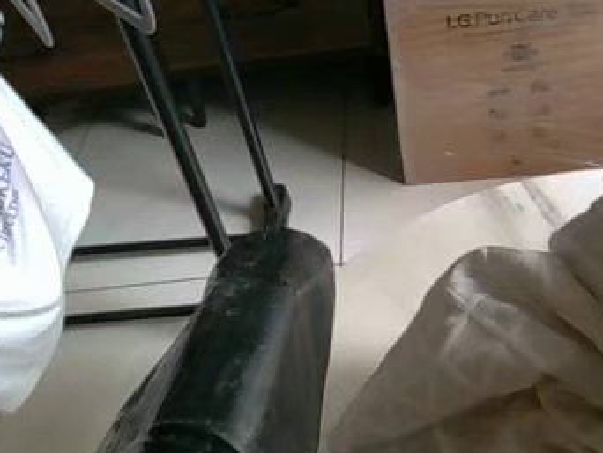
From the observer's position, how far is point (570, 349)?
222 millimetres

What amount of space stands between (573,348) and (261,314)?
0.595 ft

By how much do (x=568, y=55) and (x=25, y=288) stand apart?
0.779 m

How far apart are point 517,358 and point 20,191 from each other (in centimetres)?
85.9

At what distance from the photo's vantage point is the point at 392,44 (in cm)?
99.3

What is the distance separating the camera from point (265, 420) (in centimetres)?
6.0

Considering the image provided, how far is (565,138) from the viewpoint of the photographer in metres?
1.073

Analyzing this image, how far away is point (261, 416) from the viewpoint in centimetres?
6.0

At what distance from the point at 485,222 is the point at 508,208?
22 mm

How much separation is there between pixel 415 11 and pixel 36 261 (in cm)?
59.1

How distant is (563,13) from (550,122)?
17.8 cm

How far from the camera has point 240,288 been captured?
7.3 cm

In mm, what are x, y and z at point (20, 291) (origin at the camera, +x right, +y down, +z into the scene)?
(-344, 83, 922)

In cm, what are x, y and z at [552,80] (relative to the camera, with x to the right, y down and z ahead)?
(35.9, -20.9, 100.3)

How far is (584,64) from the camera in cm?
98.0

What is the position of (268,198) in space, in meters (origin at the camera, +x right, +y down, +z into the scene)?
(-0.048, -0.042, 1.141)

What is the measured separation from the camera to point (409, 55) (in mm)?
1001

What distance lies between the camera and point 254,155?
1.099 m
